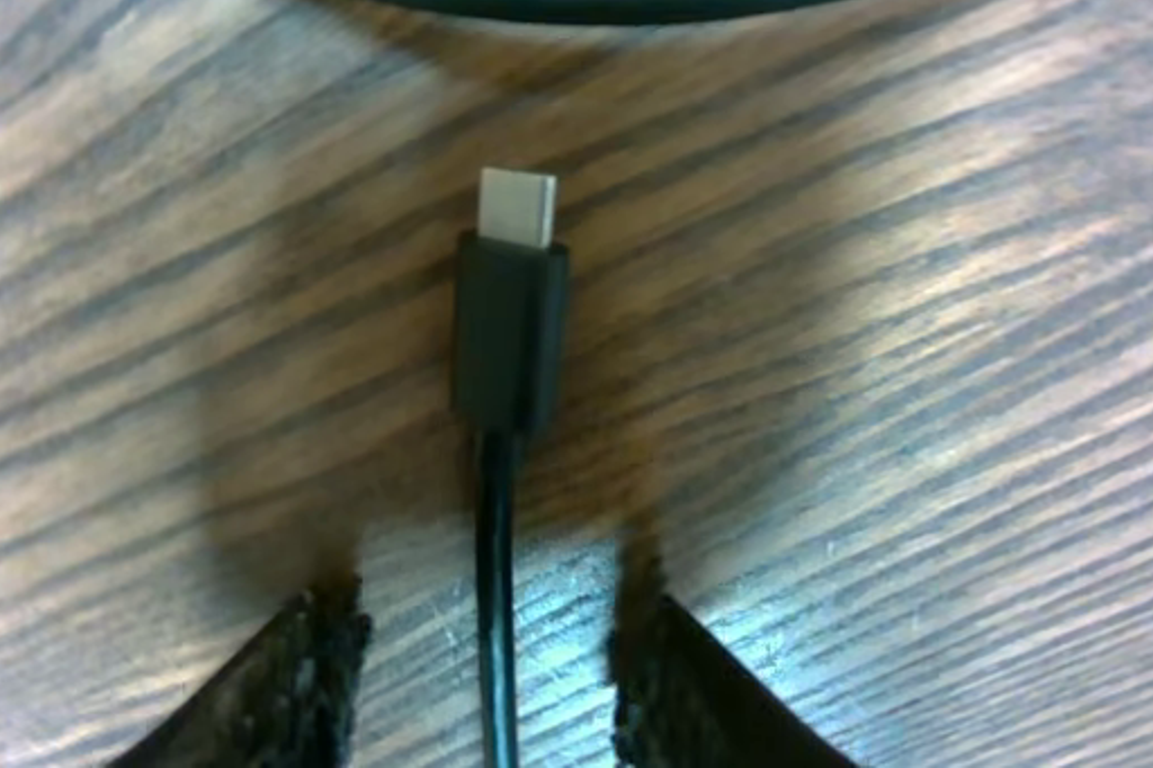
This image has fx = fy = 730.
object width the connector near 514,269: 1.2 cm.
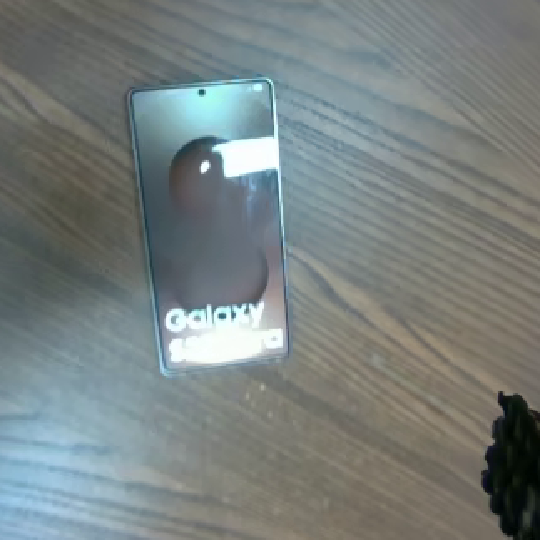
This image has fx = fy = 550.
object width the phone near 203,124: 7.7 cm.
